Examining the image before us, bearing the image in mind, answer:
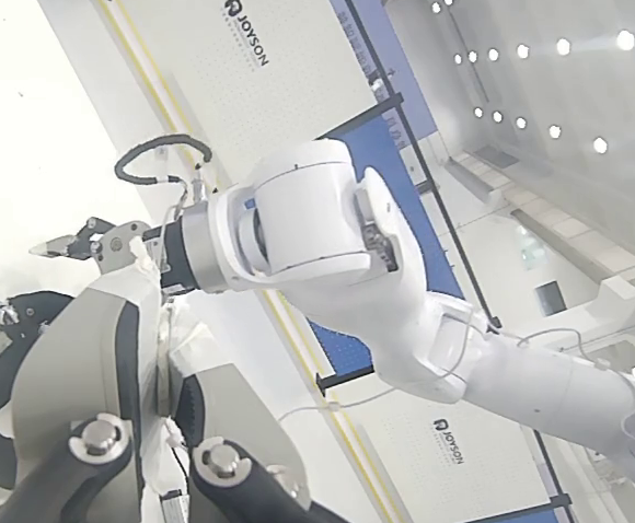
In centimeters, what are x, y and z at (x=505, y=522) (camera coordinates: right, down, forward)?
(133.3, 185.5, 396.3)

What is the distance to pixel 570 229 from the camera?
22.996 feet

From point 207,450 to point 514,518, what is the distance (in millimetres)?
4477

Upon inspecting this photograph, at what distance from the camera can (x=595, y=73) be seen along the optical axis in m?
6.52

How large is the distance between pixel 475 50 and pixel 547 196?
201.6 centimetres

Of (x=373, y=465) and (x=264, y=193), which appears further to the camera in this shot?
(x=373, y=465)

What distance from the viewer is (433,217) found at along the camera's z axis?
3286mm

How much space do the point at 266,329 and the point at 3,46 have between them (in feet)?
9.14

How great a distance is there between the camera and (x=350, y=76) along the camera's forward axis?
3045mm

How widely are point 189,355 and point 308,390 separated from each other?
11.820 ft

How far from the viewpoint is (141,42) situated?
9.948 ft

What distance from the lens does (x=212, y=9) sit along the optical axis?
2.94 m

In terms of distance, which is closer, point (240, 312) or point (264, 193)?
point (264, 193)

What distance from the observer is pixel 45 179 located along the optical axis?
1.918 ft

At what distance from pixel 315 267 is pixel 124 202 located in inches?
19.78

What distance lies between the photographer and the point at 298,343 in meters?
3.61

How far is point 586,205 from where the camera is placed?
7.32 metres

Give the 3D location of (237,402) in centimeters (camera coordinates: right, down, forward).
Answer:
(-1.6, 2.9, 10.8)

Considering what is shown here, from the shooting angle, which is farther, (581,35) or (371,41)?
(581,35)

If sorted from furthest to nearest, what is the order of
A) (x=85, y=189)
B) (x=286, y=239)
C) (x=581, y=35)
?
(x=581, y=35) > (x=85, y=189) > (x=286, y=239)

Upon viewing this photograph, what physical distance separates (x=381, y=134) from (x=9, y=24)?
2643mm

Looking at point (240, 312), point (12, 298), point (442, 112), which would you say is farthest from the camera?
point (442, 112)

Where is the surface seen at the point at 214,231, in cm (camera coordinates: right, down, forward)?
(-7.5, -2.3, 39.0)
